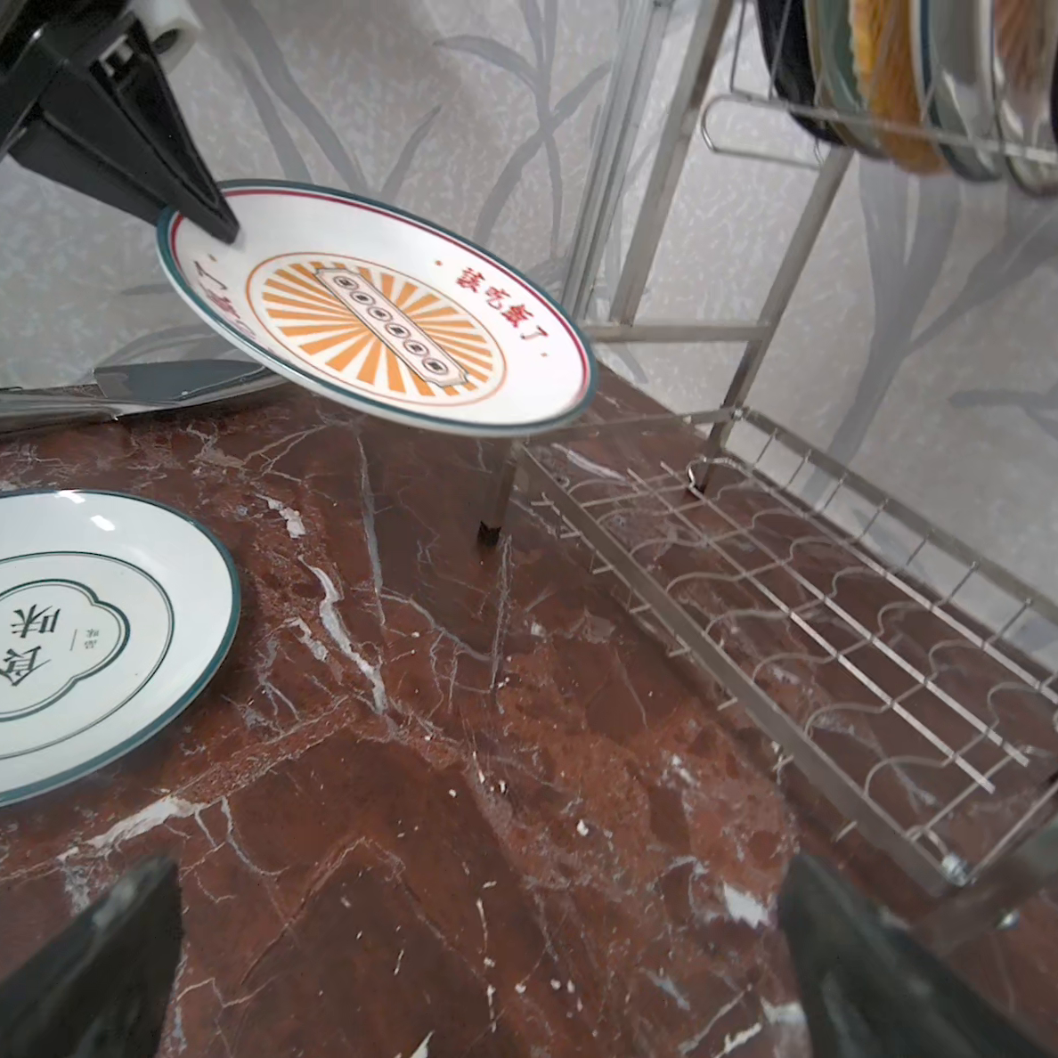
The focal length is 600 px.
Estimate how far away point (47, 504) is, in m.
0.363
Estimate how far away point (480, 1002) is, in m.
0.232
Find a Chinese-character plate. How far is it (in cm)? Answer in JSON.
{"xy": [356, 298], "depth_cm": 29.3}
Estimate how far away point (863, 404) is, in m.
0.572
